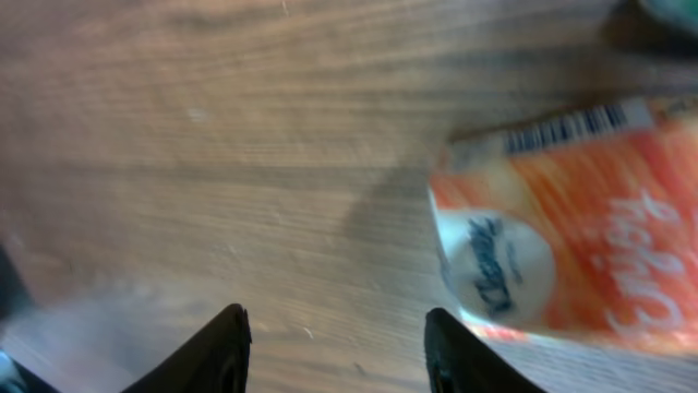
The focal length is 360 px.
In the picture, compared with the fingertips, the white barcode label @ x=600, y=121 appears higher.
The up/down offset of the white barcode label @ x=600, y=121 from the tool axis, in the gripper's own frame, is 5.3 cm up.
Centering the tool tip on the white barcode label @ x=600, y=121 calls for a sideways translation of 6.0 cm right.
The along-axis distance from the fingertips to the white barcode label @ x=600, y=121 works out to 1.1 cm.
